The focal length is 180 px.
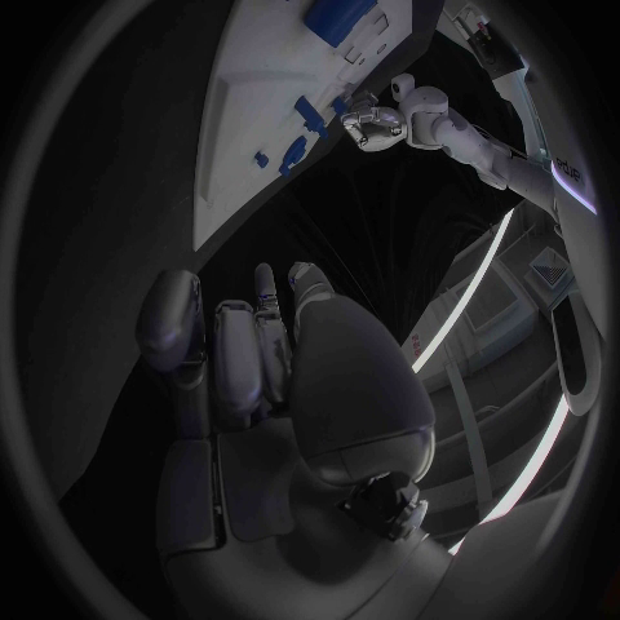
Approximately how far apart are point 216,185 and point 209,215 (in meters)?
0.074

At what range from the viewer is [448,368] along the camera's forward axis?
156.4 centimetres

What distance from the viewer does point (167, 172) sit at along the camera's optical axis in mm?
95

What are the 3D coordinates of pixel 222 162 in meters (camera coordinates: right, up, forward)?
(-0.074, 0.105, 0.125)

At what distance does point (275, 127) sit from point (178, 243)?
0.167 m

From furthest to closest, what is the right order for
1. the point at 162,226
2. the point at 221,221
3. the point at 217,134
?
the point at 221,221 > the point at 162,226 > the point at 217,134

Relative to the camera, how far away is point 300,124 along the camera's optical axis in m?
0.223

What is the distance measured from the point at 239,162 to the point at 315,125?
0.296 feet

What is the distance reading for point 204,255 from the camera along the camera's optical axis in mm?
306

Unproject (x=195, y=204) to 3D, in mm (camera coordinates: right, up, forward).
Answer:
(-120, 92, 157)

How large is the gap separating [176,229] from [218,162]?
8.8cm

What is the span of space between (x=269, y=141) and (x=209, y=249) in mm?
214

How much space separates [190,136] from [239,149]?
5.2 cm

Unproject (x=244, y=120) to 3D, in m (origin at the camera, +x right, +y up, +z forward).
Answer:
(-0.050, 0.124, 0.107)

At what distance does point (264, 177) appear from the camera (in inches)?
11.53

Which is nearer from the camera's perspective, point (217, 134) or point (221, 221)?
point (217, 134)

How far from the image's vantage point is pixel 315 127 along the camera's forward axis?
0.508 ft

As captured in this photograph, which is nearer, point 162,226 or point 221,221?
point 162,226

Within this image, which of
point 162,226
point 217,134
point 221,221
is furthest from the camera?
point 221,221

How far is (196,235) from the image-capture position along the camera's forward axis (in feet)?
0.678

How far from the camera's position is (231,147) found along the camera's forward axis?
0.121 m

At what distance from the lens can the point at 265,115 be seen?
0.407 ft

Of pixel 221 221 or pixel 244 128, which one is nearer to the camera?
pixel 244 128
